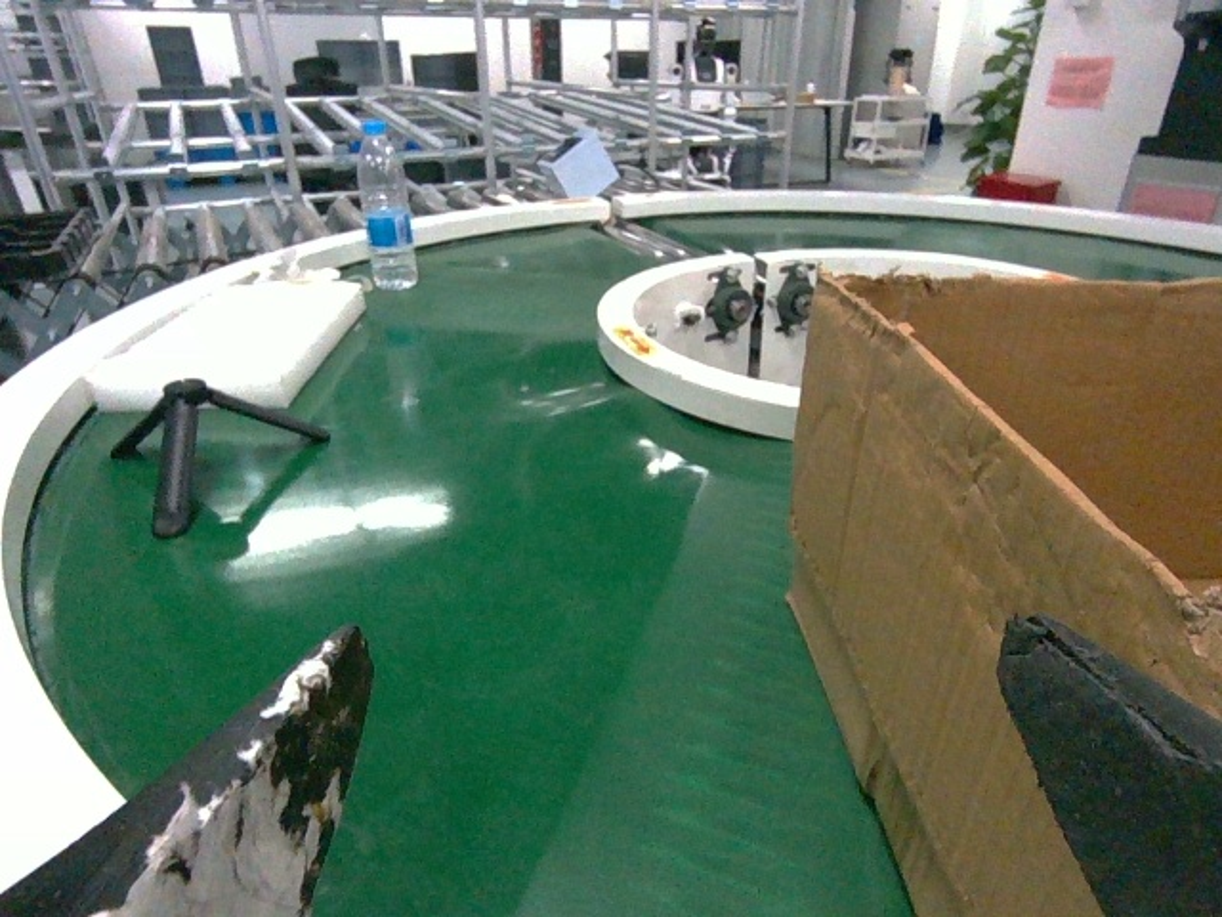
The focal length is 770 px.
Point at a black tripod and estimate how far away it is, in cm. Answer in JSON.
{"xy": [182, 449], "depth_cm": 57.4}
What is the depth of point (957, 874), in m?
0.254
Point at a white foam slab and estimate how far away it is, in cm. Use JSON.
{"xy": [231, 339], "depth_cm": 79.3}
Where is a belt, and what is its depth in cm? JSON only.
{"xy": [495, 574], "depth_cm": 50.9}
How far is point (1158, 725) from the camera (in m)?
0.077
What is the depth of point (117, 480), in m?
0.609
